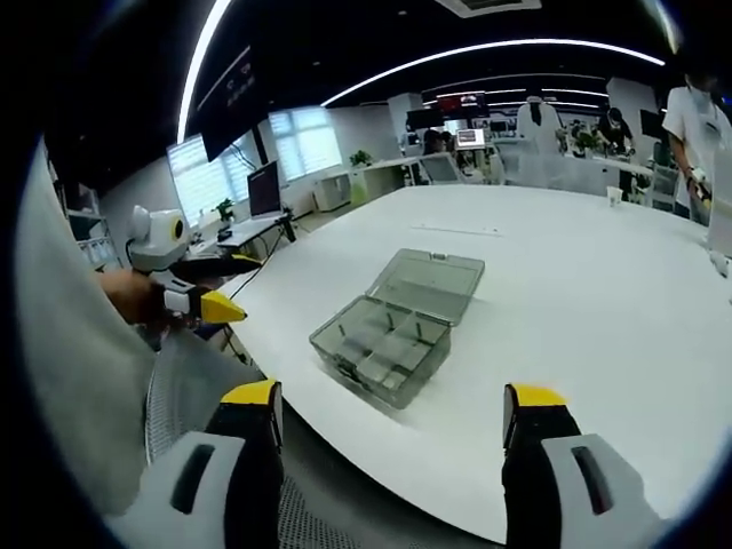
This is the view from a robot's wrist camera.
farther of pixel (315, 209) and pixel (381, 485)	Pixel (315, 209)
proximity winner pixel (578, 318) vs pixel (332, 110)	Pixel (578, 318)
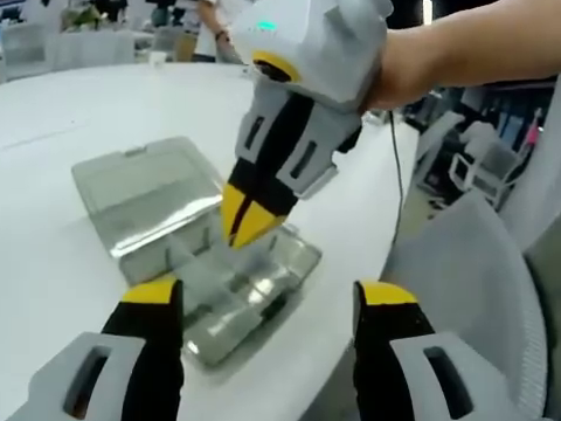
farther of pixel (433, 180) and pixel (60, 256)	Pixel (433, 180)
proximity winner pixel (201, 226) vs pixel (340, 88)	Pixel (340, 88)
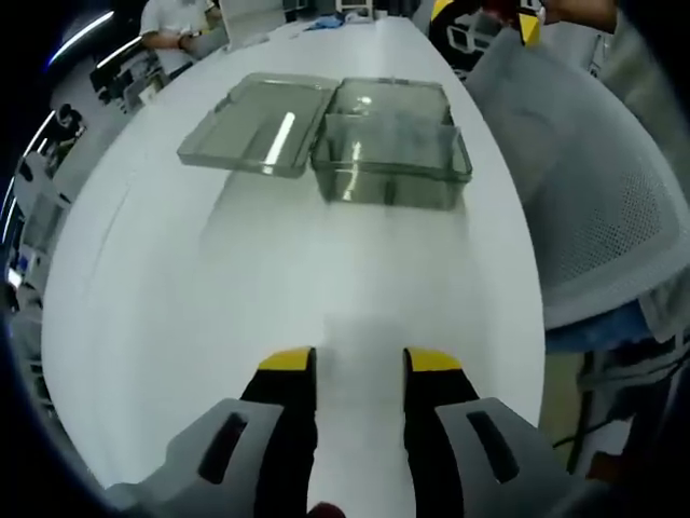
farther of pixel (439, 334) and pixel (484, 234)	Pixel (484, 234)
proximity winner pixel (505, 225) vs pixel (494, 370)	Pixel (494, 370)
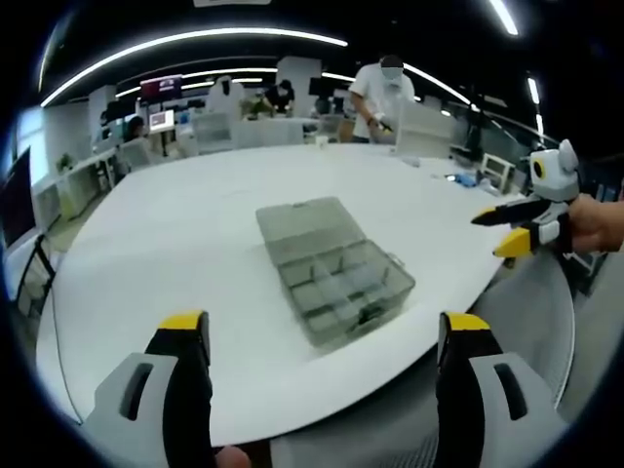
farther of pixel (198, 100) and pixel (457, 112)	Pixel (457, 112)
proximity winner pixel (173, 313) vs pixel (347, 180)	Pixel (173, 313)
